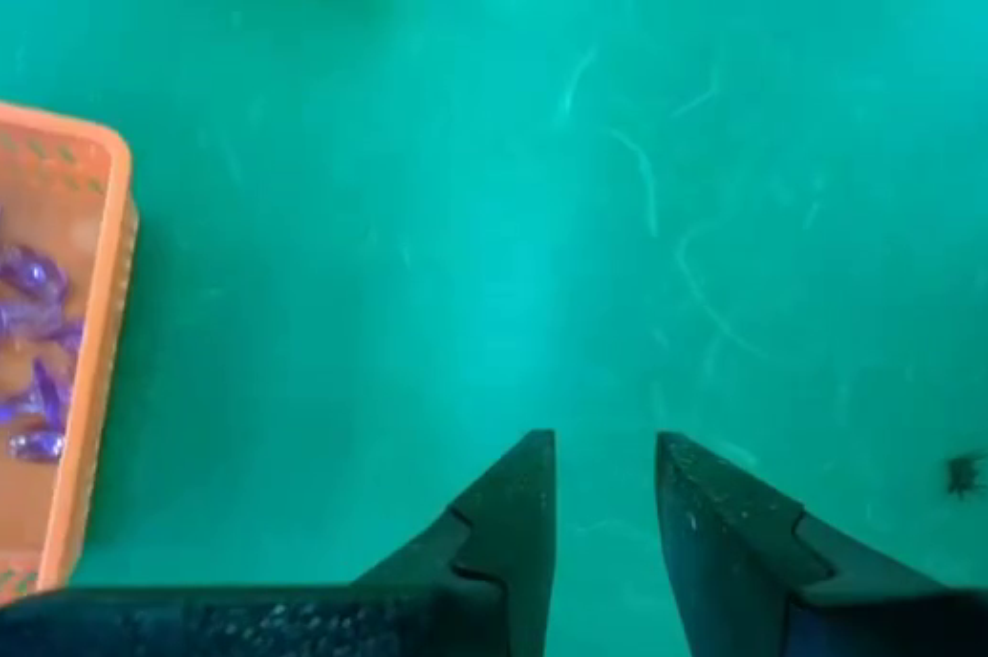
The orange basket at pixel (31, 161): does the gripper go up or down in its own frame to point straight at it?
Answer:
Shift up.
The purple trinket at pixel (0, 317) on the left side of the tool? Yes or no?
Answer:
yes
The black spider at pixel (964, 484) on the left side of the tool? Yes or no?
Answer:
no
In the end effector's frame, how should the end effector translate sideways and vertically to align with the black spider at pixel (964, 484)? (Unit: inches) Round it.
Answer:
Move 9in to the right and 5in down.
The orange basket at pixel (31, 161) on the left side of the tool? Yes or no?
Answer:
yes
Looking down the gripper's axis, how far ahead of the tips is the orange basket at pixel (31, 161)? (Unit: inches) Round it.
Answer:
4in from the fingertips.
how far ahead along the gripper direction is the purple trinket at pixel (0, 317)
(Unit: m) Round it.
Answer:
That'd be 0.10m.
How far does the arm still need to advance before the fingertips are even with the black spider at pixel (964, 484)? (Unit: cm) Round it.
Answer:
Approx. 20cm.
